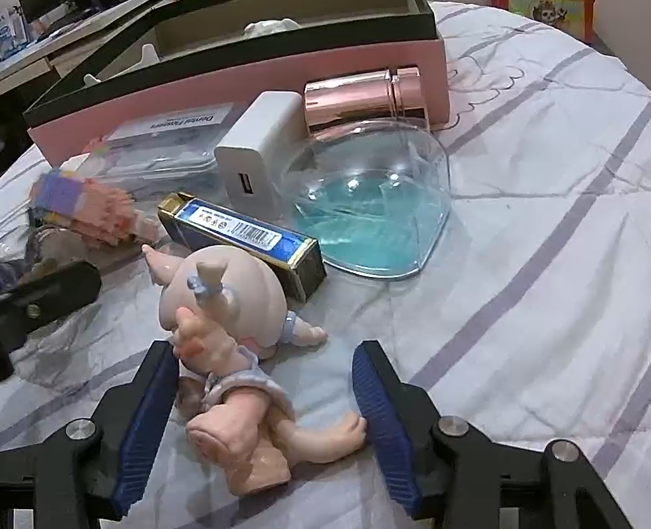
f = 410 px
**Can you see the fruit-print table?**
nope

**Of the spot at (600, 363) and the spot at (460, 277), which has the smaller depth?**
the spot at (600, 363)

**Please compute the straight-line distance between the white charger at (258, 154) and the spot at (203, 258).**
around 5.9 centimeters

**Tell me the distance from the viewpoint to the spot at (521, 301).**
around 12.2 centimeters

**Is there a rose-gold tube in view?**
yep

